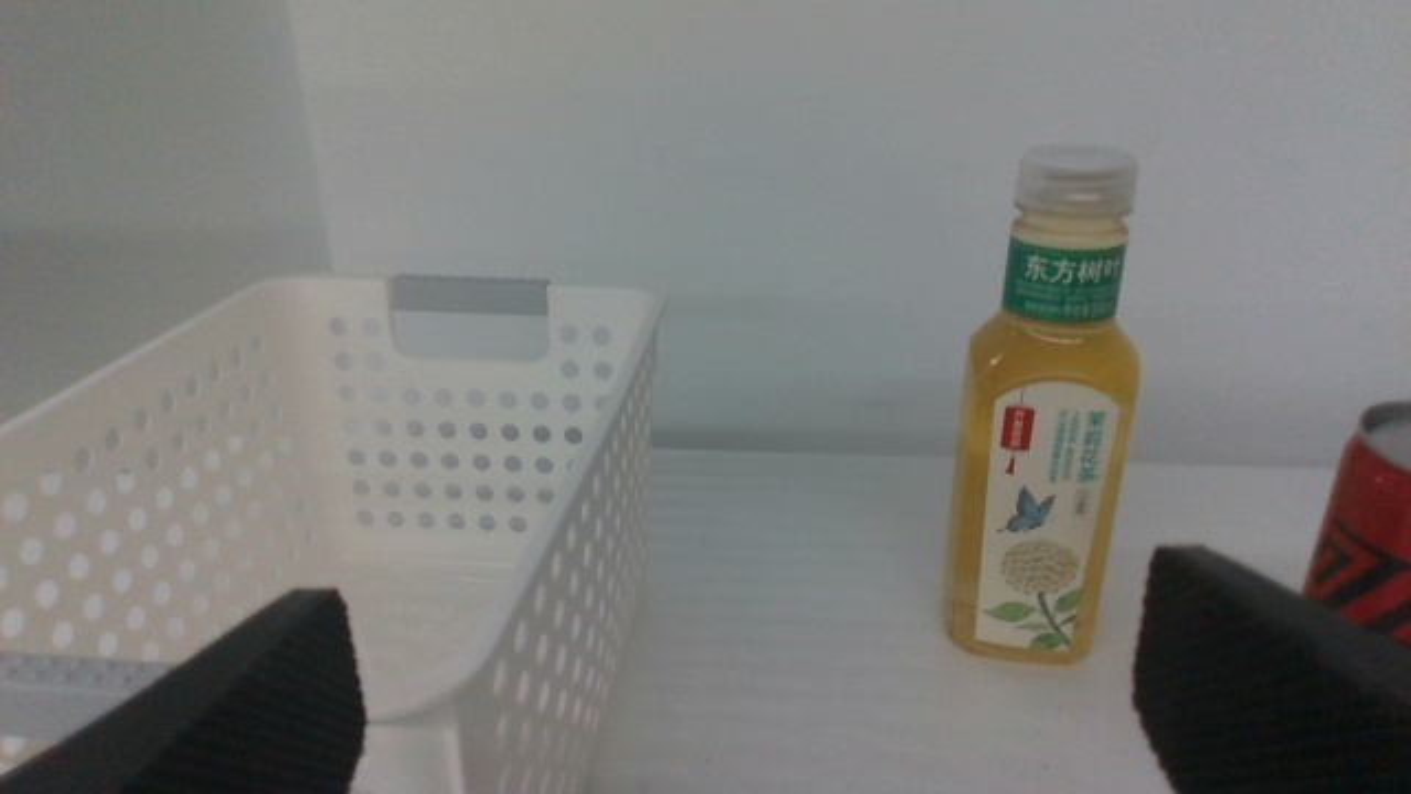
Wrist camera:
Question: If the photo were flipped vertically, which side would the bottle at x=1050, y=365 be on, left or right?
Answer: Right

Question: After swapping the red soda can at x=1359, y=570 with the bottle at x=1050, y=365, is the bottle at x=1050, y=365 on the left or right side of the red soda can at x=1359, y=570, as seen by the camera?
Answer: Right

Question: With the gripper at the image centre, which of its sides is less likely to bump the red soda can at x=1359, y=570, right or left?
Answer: Left

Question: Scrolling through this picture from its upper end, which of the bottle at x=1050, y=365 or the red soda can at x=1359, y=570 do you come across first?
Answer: The bottle

